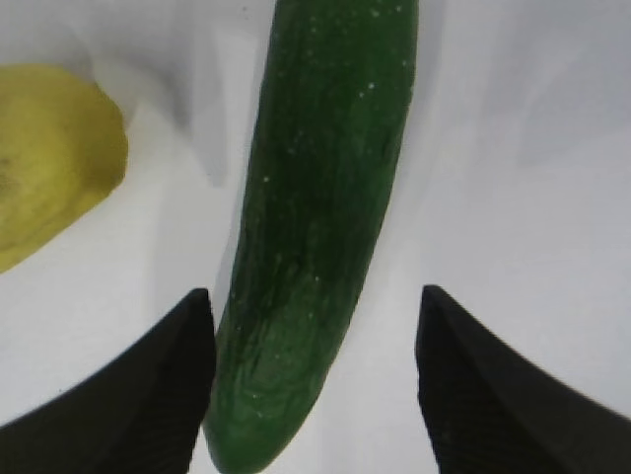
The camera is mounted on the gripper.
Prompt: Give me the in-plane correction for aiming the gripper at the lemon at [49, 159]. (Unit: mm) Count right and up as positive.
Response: (-65, 37)

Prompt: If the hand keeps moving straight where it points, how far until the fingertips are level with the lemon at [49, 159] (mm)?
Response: 18

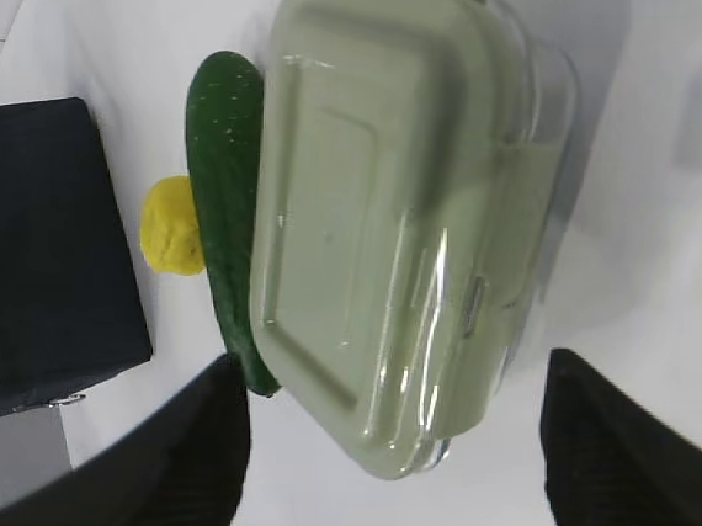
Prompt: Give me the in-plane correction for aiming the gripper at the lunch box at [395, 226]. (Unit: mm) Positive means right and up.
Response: (2, 19)

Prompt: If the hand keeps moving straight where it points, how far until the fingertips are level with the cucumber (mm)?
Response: 169

